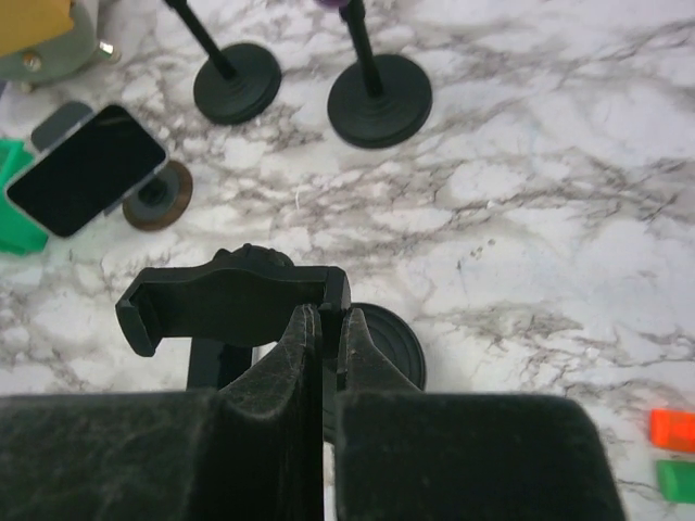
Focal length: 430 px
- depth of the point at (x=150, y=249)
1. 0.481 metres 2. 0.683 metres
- 1.
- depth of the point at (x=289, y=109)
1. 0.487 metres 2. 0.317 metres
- 1.
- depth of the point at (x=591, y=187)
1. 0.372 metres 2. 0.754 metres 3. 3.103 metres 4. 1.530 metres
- 1.
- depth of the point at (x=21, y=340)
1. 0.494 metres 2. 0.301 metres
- 1.
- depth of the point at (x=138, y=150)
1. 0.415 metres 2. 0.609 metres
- 1.
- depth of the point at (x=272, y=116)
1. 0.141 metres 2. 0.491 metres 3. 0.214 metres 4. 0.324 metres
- 2.
